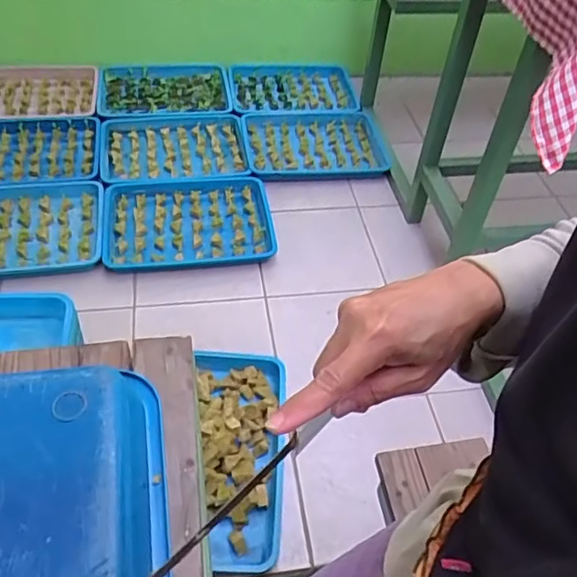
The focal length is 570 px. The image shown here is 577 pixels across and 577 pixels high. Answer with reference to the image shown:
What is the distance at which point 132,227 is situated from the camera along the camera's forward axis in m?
1.42

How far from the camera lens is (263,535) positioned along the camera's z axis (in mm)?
970

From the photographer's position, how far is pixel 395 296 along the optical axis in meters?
0.34

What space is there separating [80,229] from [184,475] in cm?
114.8

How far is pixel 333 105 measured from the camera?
1.82 m

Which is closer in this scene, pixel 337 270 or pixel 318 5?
pixel 337 270

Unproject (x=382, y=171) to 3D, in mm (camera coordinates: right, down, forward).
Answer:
(265, -331, 1620)

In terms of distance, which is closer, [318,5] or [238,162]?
[238,162]

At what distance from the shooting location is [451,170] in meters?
1.39

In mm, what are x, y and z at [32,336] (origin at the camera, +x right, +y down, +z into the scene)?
(-388, 73, 870)

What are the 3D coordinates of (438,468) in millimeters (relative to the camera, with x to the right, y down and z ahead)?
(177, 213, 677)

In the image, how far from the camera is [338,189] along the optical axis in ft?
5.19

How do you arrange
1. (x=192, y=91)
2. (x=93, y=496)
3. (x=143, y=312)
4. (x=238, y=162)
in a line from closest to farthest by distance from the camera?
(x=93, y=496)
(x=143, y=312)
(x=238, y=162)
(x=192, y=91)

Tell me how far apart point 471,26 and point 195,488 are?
42.60 inches

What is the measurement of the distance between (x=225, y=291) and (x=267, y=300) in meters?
0.10

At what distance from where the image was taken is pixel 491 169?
43.18 inches

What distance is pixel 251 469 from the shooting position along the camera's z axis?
1.03 meters

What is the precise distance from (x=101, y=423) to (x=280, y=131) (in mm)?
1476

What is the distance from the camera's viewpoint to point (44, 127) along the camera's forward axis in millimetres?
1664

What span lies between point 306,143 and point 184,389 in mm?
1390

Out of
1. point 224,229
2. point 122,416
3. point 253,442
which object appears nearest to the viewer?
point 122,416

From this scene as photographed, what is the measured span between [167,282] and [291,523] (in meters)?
0.60

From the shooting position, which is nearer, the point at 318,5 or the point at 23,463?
the point at 23,463
